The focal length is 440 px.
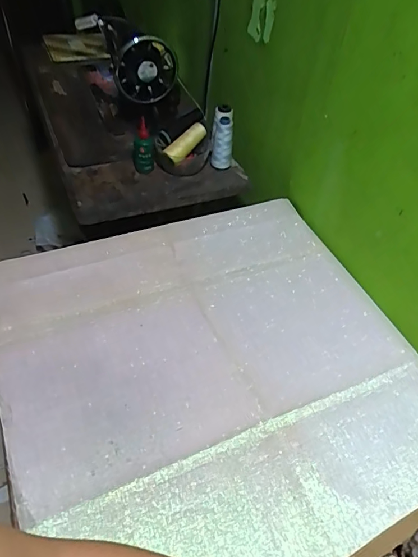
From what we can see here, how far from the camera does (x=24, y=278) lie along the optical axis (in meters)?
0.744

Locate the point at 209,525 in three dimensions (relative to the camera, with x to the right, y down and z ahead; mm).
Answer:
(0, 287, 509)

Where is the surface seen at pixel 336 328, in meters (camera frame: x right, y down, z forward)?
(0.213, 0.083, 0.728)

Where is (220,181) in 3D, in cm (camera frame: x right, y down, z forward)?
(2.6, -22.1, 100.3)

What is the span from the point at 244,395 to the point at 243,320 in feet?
0.453

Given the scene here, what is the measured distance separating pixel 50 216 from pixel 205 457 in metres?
1.480

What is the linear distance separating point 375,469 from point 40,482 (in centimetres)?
42.0

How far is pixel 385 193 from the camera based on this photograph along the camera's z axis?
683 mm

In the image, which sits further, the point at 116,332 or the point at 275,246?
the point at 275,246

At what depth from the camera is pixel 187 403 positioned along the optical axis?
2.005 ft

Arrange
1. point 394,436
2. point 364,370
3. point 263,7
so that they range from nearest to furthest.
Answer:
1. point 394,436
2. point 364,370
3. point 263,7

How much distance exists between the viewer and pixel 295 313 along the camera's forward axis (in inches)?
29.24

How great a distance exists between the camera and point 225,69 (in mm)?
1144

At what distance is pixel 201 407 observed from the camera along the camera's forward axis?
1.998ft

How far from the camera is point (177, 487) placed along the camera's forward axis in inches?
21.02

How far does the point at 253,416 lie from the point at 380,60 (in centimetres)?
54.8

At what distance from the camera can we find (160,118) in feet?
3.546

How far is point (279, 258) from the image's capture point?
2.698ft

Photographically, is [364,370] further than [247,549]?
Yes

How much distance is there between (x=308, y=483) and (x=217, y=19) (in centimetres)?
103.6

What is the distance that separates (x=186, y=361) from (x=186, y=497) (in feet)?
0.640

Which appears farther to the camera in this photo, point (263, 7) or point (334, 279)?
point (263, 7)

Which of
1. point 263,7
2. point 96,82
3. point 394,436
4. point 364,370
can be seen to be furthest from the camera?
point 96,82
